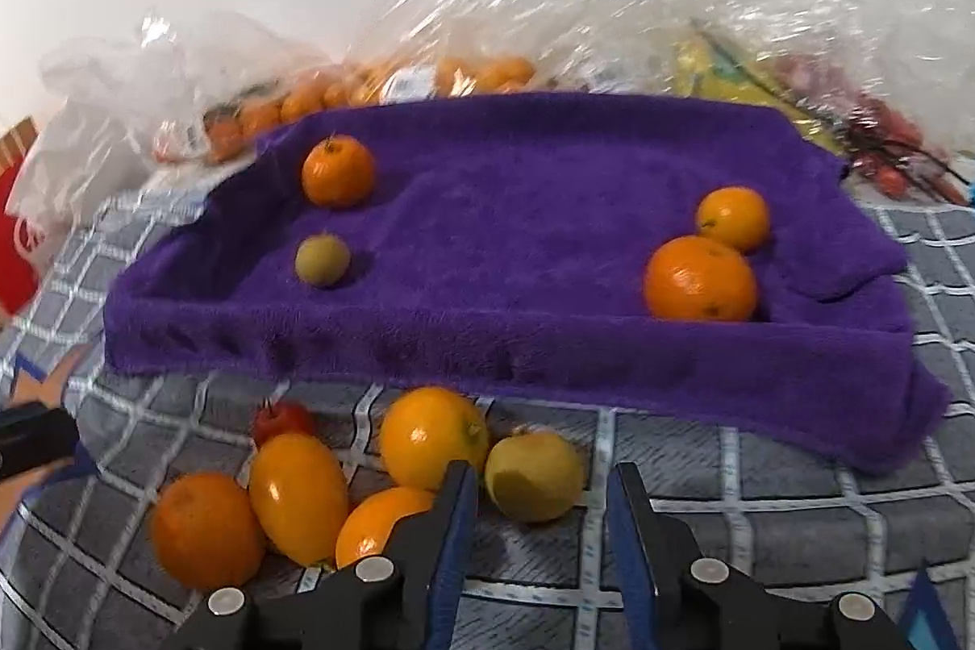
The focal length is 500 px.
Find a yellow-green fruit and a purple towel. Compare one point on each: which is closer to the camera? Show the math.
Yellow-green fruit: at (533, 472), depth ≈ 13.5 cm
Purple towel: at (511, 225), depth ≈ 24.3 cm
Comparison: 13.5 < 24.3
Closer: yellow-green fruit
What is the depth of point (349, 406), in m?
0.17
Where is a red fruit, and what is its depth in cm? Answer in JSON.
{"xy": [278, 418], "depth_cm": 15.4}
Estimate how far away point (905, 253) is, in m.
0.16
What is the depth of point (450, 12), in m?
0.33
